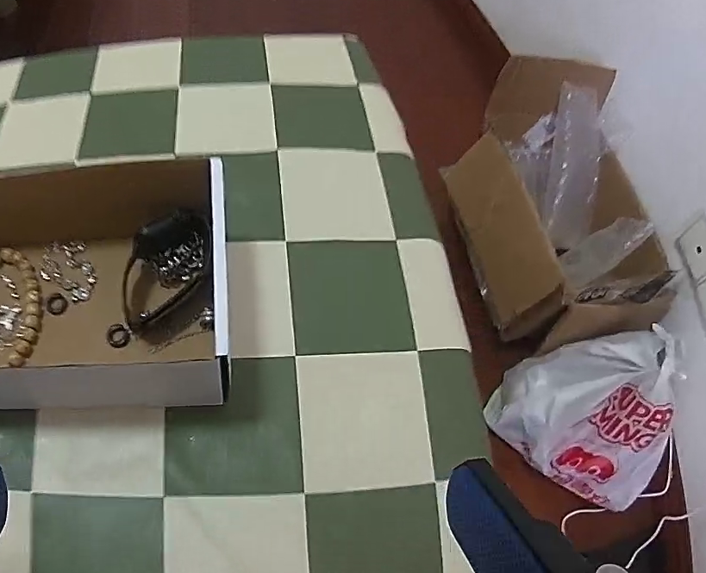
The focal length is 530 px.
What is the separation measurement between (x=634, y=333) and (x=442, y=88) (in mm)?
735

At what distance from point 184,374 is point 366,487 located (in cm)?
12.0

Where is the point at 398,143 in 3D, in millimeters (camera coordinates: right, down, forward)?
(39, -112, 412)

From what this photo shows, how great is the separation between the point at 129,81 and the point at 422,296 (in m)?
0.297

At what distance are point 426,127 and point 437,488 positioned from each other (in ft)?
3.042

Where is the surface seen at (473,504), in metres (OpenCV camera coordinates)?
(0.027, 0.044, 0.103)

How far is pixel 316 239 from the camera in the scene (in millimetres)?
352

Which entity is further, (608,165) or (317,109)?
(608,165)

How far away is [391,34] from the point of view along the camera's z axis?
1.250 m

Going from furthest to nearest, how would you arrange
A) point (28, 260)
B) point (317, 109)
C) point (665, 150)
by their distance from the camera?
1. point (665, 150)
2. point (317, 109)
3. point (28, 260)

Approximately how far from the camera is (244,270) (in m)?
0.331

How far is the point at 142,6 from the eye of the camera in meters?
1.163

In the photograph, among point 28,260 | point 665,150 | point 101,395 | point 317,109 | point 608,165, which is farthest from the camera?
point 608,165

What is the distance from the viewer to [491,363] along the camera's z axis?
84.1 cm

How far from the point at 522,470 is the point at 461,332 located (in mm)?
519

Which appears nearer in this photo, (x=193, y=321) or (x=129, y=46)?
(x=193, y=321)

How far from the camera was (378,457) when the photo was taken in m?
0.290

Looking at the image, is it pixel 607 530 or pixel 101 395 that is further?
pixel 607 530

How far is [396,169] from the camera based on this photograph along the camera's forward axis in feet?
1.303

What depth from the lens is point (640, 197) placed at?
0.825m

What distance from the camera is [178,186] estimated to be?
0.960 feet

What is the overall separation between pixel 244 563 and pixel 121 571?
0.215 ft

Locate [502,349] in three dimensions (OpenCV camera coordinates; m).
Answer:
(0.253, 0.100, 0.858)
